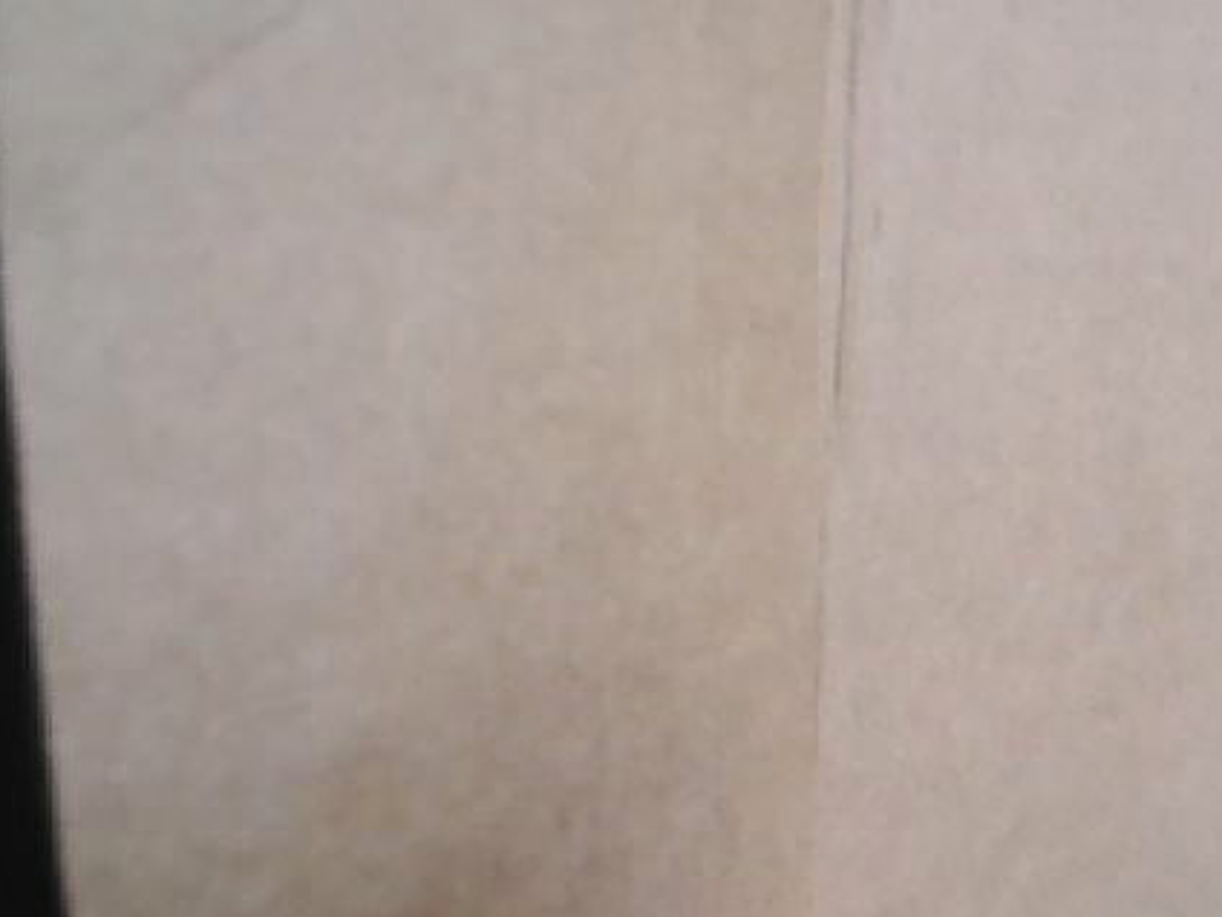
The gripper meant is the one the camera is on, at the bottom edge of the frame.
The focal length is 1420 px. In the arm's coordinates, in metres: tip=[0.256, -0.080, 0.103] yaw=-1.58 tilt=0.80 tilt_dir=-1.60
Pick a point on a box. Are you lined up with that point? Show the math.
Box: pixel (574, 485)
Spot straight below the gripper: (522, 759)
Gap right in the image ≈ 0.010 m
Gap up in the image ≈ 0.026 m
Image right, in the arm's axes = (cos(yaw), sin(yaw)) = (cos(-1.58), sin(-1.58)) = (-0.009, -1.000)
Image up, in the arm's axes = (-sin(yaw), cos(yaw)) = (1.000, -0.009)
Move = gap right · image right + gap up · image up = 0.010 · (-0.009, -1.000) + 0.026 · (1.000, -0.009) = (0.026, -0.010) m
New position = tip + move = (0.256, -0.080) + (0.026, -0.010) = (0.282, -0.090) m
Distance to move = √(0.026² + (-0.010)²) = 0.028 m
Lined up (within 0.02 m)? 0.028 ≥ 0.02, so no
